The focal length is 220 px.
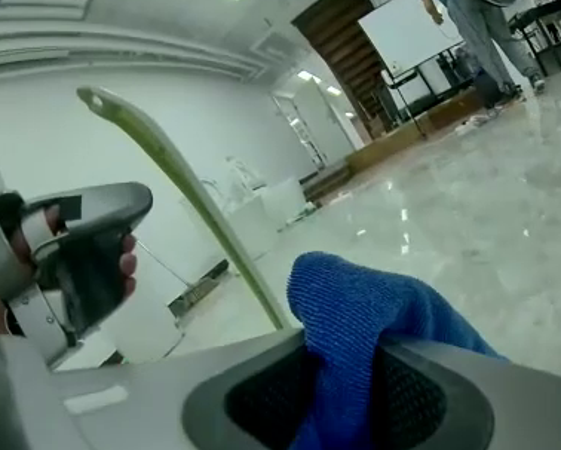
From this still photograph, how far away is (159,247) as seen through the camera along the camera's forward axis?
6.192ft

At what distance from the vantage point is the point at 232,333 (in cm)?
70.5

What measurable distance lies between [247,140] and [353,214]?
8.705 ft

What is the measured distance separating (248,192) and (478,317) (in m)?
2.318

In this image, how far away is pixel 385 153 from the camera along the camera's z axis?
2681mm

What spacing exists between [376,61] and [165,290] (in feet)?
16.262

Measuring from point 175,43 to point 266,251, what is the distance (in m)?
2.569

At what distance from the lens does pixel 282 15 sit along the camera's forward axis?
2.569m

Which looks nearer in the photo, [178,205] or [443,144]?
[443,144]

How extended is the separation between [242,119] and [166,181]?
1.773 m

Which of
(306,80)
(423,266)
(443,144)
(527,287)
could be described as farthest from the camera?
(306,80)

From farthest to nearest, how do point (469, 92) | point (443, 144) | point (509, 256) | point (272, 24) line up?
point (272, 24), point (469, 92), point (443, 144), point (509, 256)

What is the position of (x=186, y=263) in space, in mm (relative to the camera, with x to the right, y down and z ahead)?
(-840, 336, 2002)

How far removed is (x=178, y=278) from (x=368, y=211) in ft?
5.441

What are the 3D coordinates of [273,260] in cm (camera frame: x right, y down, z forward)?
(-4.0, 19.7, 125.8)

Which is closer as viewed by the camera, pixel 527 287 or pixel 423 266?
pixel 527 287

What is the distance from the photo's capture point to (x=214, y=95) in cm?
304.5

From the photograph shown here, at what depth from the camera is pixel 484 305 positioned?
20.4cm

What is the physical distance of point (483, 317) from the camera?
7.64 inches

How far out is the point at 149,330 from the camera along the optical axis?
2.990ft

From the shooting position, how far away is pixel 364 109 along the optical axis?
4.257 m

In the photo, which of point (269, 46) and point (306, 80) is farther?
point (306, 80)

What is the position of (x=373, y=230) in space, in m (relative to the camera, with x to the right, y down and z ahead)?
(0.312, 0.021, 0.714)
